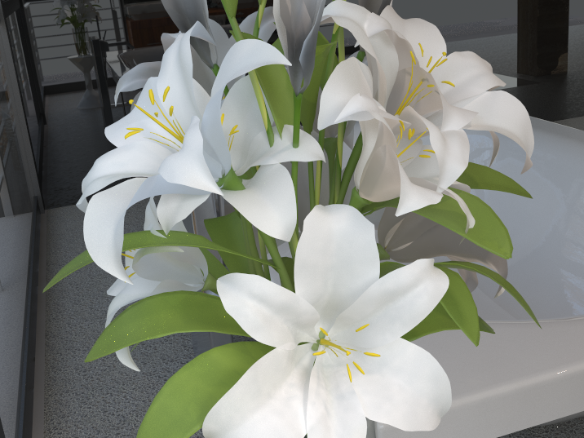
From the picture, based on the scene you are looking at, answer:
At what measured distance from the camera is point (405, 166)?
64 centimetres

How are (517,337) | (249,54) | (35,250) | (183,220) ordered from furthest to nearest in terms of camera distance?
1. (35,250)
2. (183,220)
3. (517,337)
4. (249,54)

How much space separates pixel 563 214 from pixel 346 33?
2174 millimetres

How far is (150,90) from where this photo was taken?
1.88 feet

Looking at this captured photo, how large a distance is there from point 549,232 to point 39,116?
8.61 feet

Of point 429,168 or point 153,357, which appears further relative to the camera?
point 153,357

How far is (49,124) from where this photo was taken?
377 centimetres

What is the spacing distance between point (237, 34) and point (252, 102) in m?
0.07

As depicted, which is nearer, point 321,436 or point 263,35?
point 321,436

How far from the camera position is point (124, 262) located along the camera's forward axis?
3.08 m

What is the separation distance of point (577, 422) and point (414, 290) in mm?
1445

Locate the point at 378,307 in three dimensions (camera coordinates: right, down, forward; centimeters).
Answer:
(7, 7, 58)

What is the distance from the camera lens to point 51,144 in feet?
12.5

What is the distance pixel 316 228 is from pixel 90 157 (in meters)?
3.51

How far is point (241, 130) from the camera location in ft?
2.14

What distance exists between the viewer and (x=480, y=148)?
8.92ft

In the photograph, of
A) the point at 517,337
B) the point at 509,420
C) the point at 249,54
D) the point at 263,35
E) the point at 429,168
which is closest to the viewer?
the point at 249,54

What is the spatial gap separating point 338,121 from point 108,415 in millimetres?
1675

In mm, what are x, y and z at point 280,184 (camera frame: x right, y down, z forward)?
(-9, -28, 592)

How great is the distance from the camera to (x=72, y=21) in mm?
3653

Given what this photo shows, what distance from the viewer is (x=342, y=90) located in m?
0.57

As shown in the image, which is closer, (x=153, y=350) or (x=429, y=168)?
(x=429, y=168)

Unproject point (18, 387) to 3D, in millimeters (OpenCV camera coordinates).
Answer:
(-920, 567, 2461)
